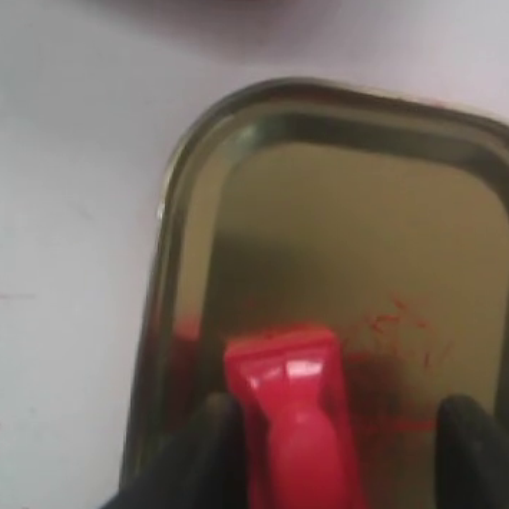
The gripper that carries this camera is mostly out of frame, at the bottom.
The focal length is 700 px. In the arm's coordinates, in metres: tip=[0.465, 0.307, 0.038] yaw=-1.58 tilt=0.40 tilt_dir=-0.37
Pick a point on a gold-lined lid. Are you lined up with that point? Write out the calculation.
Gold-lined lid: pixel (373, 131)
Spot straight below the gripper: (344, 484)
Offset right in the image ≈ 0.009 m
Offset up in the image ≈ 0.066 m
Image right, in the arm's axes = (cos(yaw), sin(yaw)) = (cos(-1.58), sin(-1.58)) = (-0.009, -1.000)
Image up, in the arm's axes = (-sin(yaw), cos(yaw)) = (1.000, -0.009)
Move = offset right * image right + offset up * image up = 0.009 * (-0.009, -1.000) + 0.066 * (1.000, -0.009) = (0.066, -0.010) m
Target = tip + move = (0.465, 0.307) + (0.066, -0.010) = (0.531, 0.297) m
Distance to move = sqrt(0.066^2 + (-0.010)^2) = 0.067 m
Lined up (within 0.02 m)? 0.067 >= 0.02, so no
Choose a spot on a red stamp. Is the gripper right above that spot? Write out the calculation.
Red stamp: pixel (297, 478)
Spot straight below the gripper: (344, 484)
Offset right in the image ≈ -0.010 m
Offset up in the image ≈ 0.006 m
Image right, in the arm's axes = (cos(yaw), sin(yaw)) = (cos(-1.58), sin(-1.58)) = (-0.009, -1.000)
Image up, in the arm's axes = (-sin(yaw), cos(yaw)) = (1.000, -0.009)
Move = offset right * image right + offset up * image up = -0.010 * (-0.009, -1.000) + 0.006 * (1.000, -0.009) = (0.006, 0.010) m
Target = tip + move = (0.465, 0.307) + (0.006, 0.010) = (0.471, 0.317) m
Distance to move = sqrt(0.006^2 + 0.010^2) = 0.012 m
Lined up (within 0.02 m)? 0.012 < 0.02, so yes
